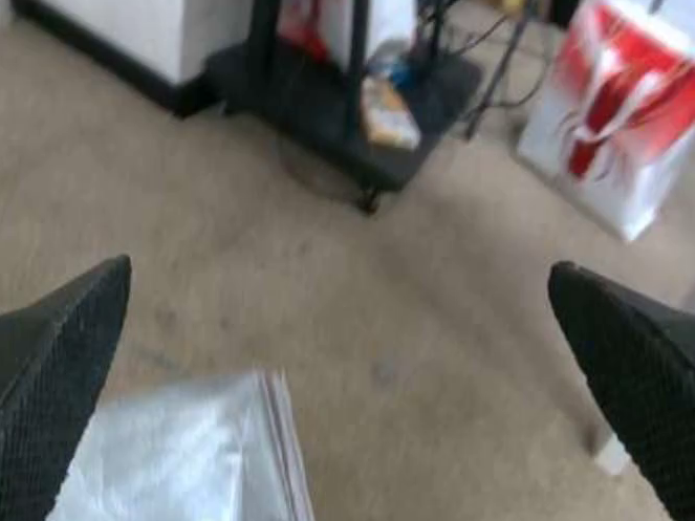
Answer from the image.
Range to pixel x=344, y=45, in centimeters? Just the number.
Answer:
97.8
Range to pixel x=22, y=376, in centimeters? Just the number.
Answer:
7.3
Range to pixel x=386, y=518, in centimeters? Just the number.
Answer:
53.4
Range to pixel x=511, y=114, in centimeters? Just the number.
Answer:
141.9
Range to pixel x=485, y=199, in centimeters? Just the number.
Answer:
106.3
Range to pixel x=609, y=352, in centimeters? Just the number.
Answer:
10.5
